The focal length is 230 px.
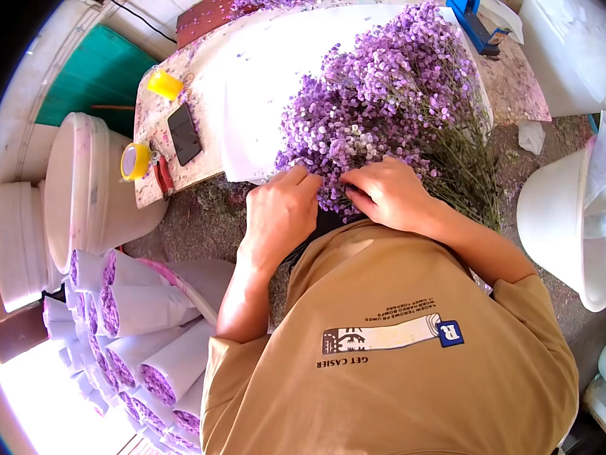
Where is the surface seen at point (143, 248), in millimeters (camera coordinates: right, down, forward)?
(-1209, 141, 1455)

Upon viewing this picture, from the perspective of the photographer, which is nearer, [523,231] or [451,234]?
[451,234]

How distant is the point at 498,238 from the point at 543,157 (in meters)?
1.42

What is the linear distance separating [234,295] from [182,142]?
1.49 metres

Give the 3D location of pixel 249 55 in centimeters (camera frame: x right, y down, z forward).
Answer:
(-14.5, -41.9, 44.9)

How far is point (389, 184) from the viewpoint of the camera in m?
0.27

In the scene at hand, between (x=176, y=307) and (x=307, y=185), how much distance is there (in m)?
0.48

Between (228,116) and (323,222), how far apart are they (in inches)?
12.97

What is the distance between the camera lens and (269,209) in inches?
10.92

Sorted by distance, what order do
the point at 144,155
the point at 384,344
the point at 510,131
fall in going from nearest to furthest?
the point at 384,344 < the point at 144,155 < the point at 510,131

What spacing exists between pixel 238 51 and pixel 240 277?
1.791 feet

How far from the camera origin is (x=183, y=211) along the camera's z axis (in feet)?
4.26

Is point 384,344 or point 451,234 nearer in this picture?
point 384,344

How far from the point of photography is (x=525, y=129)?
0.77 metres

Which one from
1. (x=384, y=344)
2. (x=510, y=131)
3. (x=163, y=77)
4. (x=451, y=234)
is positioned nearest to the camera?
(x=384, y=344)

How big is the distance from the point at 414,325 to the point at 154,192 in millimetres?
670

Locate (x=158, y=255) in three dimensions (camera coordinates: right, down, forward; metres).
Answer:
(-0.994, 0.179, 1.368)

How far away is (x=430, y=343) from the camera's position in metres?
0.17

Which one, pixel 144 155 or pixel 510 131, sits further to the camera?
pixel 510 131

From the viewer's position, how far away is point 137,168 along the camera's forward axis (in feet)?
1.69

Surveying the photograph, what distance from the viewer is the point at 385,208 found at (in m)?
0.28

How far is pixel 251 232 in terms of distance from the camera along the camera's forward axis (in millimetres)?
289

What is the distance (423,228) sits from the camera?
0.28 metres
